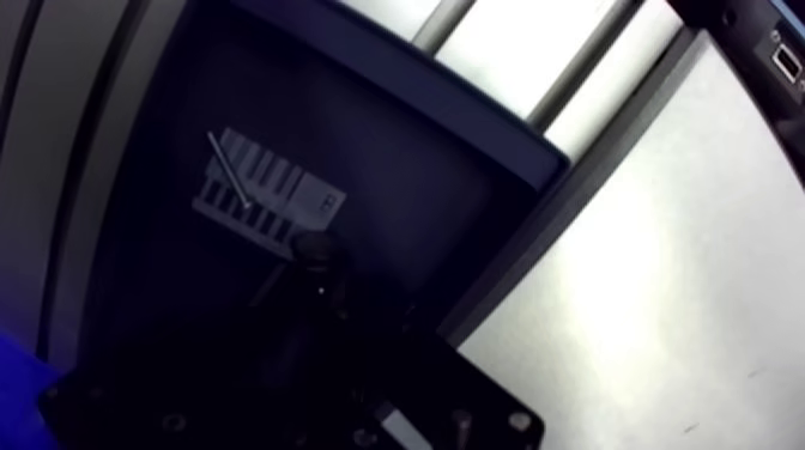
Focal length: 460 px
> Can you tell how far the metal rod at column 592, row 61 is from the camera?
15.5 centimeters, roughly.
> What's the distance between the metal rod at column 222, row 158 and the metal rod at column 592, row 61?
Somewhere around 14.2 centimeters.
